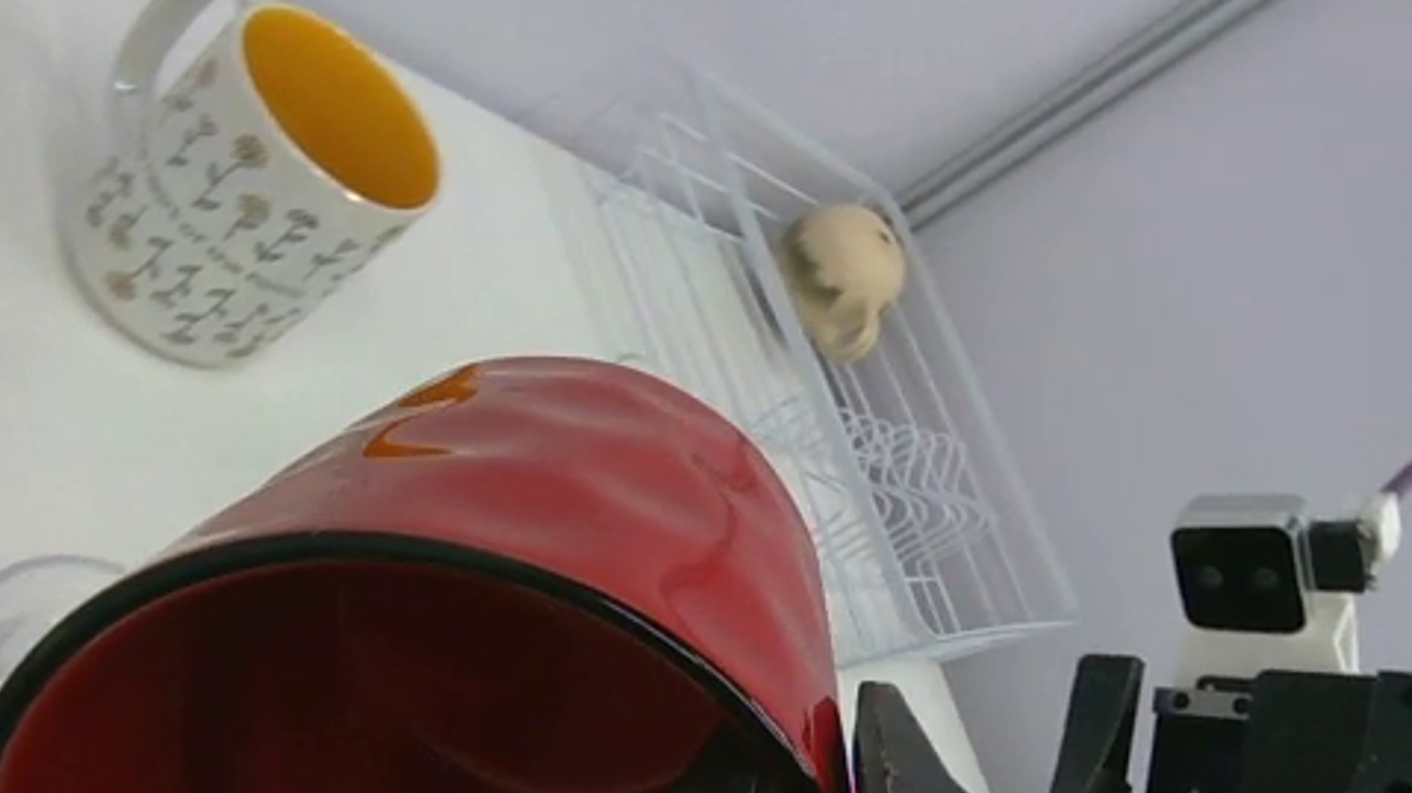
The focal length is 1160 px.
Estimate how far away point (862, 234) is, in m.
0.898
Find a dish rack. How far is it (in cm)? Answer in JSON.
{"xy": [938, 564], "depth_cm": 97.3}
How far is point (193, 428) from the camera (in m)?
0.448
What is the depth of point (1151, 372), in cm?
92.0
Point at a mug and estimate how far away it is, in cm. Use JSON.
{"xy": [257, 181], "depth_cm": 39.2}
